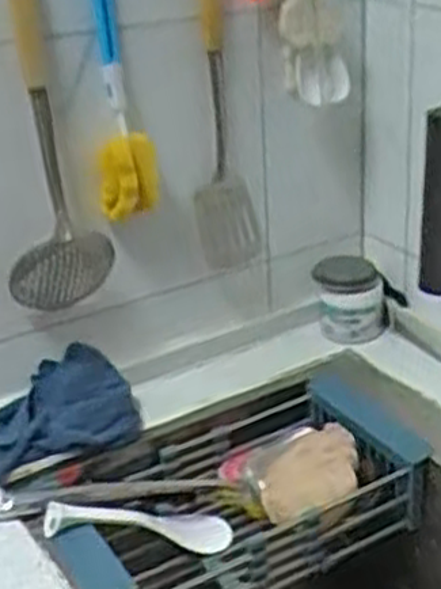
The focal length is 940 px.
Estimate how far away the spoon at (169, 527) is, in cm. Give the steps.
Edges: (43, 519), (233, 538)
True span across the view ≈ 19.4 cm
Apparent span = √((233 − 43)² + (538 − 519)²) = 191 px
Depth = focal length × true span ÷ apparent span = 940 × 19.4 ÷ 191 = 95.5 cm
